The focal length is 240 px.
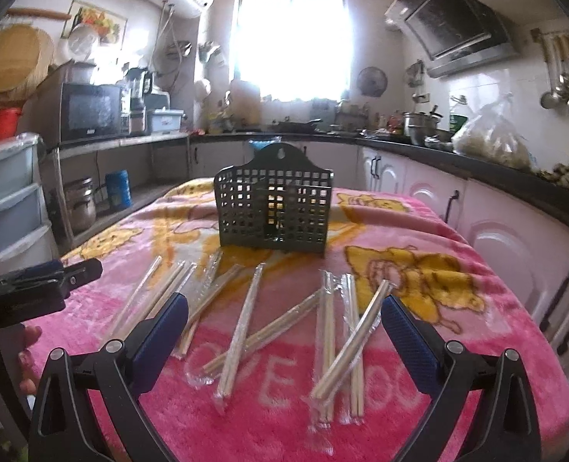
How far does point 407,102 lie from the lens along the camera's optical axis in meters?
1.712

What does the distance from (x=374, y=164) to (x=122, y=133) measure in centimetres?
135.4

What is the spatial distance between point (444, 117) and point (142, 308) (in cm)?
179.5

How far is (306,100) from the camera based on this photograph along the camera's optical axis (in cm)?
194.7

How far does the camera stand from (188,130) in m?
1.800

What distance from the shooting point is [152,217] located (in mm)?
501

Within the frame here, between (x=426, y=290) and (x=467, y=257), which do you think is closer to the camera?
(x=426, y=290)

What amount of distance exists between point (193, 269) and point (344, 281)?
0.686ft

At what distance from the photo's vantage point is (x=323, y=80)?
75.27 inches

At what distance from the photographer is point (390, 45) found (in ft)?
5.258

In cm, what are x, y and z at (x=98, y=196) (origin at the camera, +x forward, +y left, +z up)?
(109.3, 111.5, 21.0)

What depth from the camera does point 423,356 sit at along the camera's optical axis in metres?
0.064

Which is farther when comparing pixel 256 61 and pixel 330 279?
pixel 256 61

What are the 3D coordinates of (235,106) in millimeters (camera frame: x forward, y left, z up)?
(1953, 453, 1154)

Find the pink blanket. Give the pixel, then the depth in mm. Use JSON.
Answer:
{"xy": [461, 325], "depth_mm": 204}

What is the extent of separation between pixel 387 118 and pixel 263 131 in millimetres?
1142

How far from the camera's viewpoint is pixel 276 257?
357 millimetres

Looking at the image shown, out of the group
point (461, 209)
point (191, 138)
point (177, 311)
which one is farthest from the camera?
point (191, 138)
